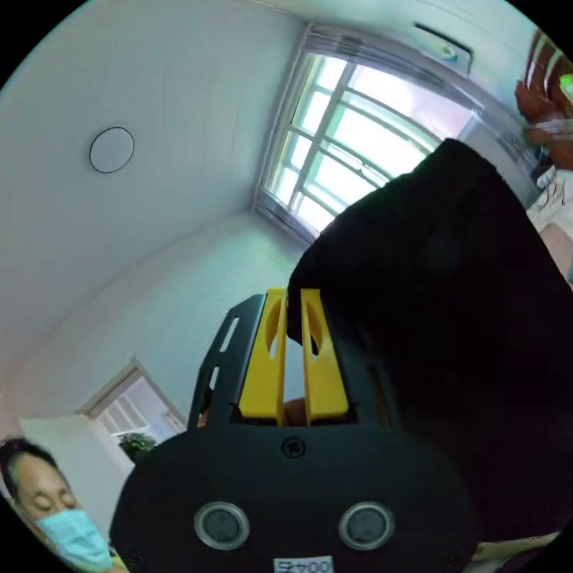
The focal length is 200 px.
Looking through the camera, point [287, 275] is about 283 centimetres away.
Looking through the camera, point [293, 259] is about 304 centimetres away.
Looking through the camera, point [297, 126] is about 224 centimetres away.
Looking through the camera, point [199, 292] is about 259 centimetres away.
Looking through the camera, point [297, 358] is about 232 centimetres away.
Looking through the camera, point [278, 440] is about 4 centimetres away.
